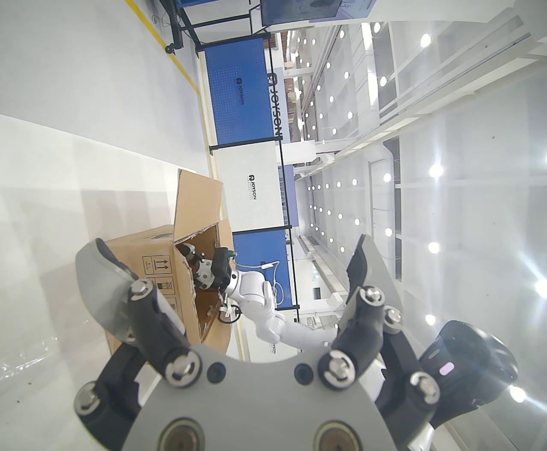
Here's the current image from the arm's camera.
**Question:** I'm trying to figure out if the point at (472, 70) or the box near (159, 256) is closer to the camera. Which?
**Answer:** The box near (159, 256)

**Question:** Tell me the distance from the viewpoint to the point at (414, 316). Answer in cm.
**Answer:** Approximately 427.5 centimetres

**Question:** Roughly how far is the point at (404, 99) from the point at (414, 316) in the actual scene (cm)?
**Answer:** Approximately 444.3 centimetres

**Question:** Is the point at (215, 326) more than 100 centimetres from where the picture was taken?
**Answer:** No

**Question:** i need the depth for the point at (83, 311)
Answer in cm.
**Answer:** Approximately 32.7 centimetres

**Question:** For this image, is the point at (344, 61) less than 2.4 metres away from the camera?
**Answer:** No

